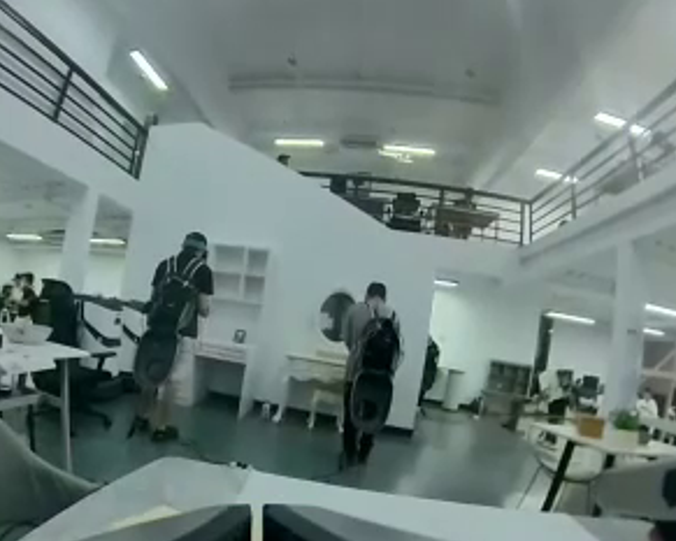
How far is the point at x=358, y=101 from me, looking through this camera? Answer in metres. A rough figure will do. 7.4 metres.
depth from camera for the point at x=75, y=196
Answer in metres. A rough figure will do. 3.5 metres.
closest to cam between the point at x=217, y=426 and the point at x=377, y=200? The point at x=217, y=426.
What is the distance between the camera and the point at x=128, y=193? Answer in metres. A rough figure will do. 4.3 metres.
